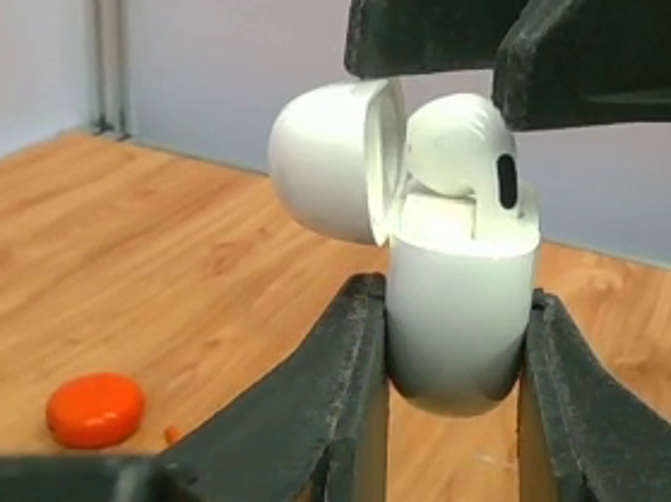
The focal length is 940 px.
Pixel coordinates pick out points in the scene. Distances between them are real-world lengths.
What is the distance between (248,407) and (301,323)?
541mm

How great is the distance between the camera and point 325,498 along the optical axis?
86 mm

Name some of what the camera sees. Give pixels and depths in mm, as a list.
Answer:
- white glossy earbud (465, 152): 126 mm
- hinged white lid (330, 157): 124 mm
- small white plastic charging case (458, 301): 119 mm

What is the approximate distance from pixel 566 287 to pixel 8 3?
0.564m

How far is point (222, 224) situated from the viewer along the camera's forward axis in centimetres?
77.4

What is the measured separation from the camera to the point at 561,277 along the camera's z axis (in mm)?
707

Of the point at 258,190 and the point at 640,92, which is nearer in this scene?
the point at 640,92

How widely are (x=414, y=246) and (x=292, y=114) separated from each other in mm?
26

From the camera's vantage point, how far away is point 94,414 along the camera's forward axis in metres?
0.508

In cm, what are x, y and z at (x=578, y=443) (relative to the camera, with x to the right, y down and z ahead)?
(2.2, 1.7, 8.4)

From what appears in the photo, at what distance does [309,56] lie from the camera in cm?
91.4

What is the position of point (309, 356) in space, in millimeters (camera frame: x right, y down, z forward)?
(-3, 12, 111)

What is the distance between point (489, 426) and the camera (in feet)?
1.764

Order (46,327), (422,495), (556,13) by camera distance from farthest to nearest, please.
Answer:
(46,327)
(422,495)
(556,13)

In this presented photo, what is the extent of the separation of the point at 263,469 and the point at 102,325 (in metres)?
0.565

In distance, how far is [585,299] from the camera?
67.5cm

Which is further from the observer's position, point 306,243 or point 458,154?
point 306,243

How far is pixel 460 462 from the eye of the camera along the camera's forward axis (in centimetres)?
50.8
